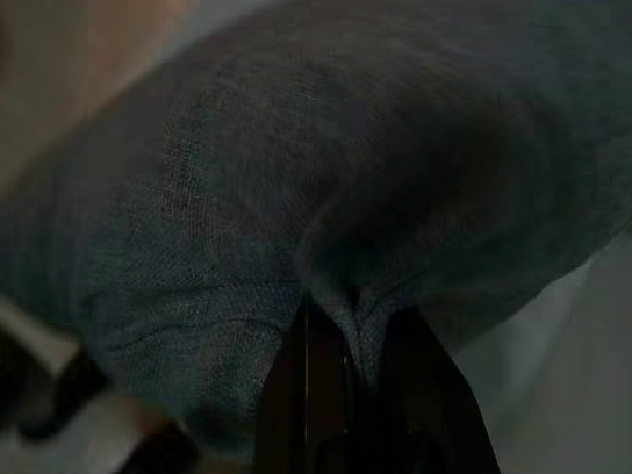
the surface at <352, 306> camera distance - 8 centimetres.
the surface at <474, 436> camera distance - 7 centimetres.
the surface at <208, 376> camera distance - 11 centimetres.
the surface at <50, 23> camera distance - 86 centimetres.
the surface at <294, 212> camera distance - 11 centimetres.
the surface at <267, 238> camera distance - 11 centimetres.
